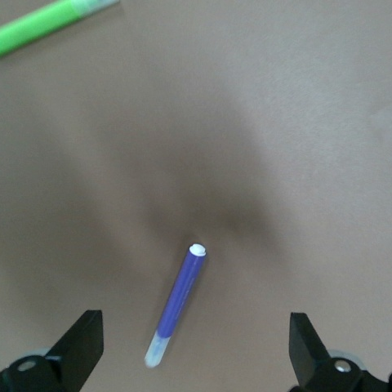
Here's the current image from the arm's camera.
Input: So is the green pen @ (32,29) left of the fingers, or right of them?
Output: left
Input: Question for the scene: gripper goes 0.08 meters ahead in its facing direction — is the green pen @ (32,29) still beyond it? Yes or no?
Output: yes
